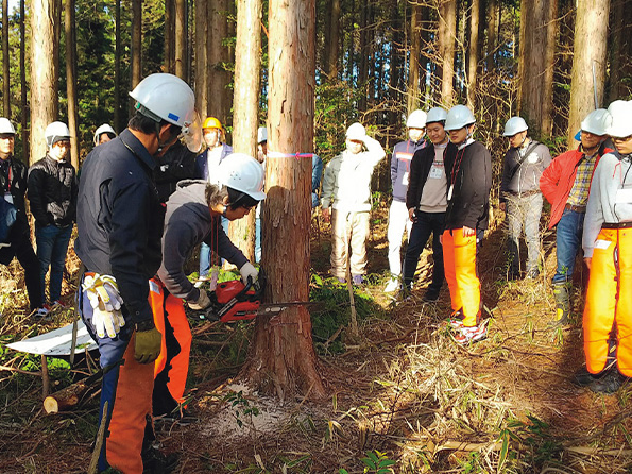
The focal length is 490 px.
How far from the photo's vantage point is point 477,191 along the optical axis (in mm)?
4946

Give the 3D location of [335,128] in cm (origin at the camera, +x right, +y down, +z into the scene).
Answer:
(39, -224, 1009)

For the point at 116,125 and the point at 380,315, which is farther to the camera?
the point at 116,125

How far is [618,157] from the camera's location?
377cm

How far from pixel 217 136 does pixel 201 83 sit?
257 inches

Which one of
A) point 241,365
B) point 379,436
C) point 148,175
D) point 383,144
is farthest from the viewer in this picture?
point 383,144

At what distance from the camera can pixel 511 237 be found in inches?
268

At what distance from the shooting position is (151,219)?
2605 millimetres

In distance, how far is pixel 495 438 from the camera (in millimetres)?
3078

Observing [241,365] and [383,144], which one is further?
[383,144]

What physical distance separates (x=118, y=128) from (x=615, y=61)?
17692 mm

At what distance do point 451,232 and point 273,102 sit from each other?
246 centimetres

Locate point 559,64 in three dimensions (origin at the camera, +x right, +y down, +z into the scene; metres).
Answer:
(7.16, -5.08, 14.48)

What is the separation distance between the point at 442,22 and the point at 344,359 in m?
10.4

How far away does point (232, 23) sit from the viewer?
13.8 meters

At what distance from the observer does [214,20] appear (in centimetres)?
1006

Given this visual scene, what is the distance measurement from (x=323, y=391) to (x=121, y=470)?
57.9 inches

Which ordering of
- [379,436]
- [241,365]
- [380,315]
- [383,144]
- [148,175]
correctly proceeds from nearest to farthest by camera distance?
[148,175] → [379,436] → [241,365] → [380,315] → [383,144]

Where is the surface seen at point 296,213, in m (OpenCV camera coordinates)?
(-0.14, -0.17, 3.49)

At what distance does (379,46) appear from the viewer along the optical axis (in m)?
27.2

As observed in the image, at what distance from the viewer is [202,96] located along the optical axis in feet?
40.3

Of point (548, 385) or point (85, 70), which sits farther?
point (85, 70)

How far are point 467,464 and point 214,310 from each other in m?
1.83
